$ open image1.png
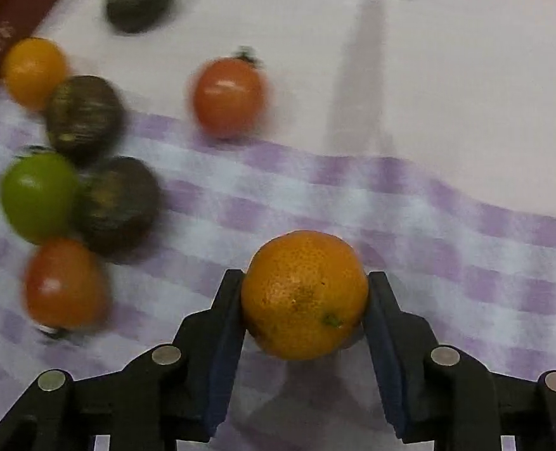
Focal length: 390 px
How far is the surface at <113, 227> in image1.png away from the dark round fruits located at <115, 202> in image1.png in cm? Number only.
1
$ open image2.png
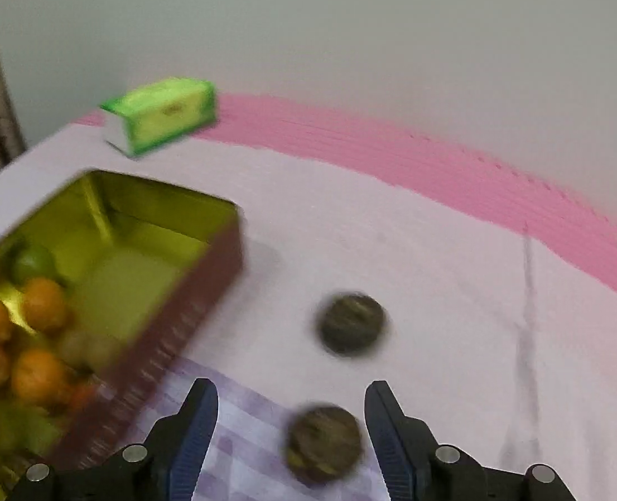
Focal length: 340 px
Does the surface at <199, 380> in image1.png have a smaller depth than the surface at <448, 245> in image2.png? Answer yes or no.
yes
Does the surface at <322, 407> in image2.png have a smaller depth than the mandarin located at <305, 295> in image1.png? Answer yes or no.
no
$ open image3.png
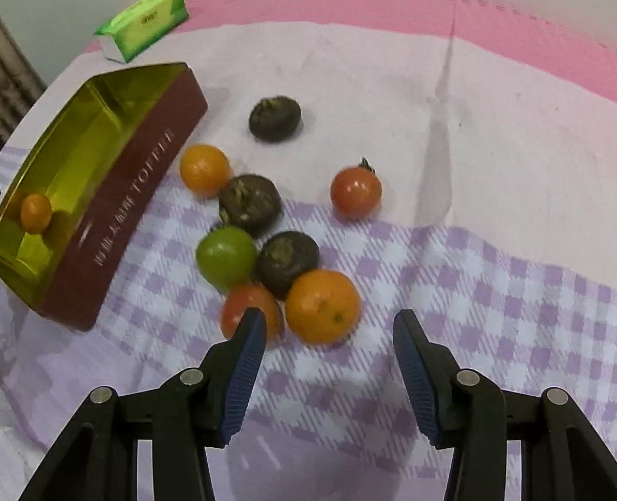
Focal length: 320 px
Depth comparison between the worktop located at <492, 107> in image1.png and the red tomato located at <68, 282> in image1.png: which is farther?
worktop
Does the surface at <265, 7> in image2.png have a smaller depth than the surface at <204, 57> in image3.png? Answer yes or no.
no
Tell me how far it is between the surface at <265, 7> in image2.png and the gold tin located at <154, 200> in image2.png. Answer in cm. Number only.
36
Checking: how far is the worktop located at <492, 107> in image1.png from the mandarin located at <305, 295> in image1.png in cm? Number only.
12
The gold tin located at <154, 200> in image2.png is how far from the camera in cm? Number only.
25
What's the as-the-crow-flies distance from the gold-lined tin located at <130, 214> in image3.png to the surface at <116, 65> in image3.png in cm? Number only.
34
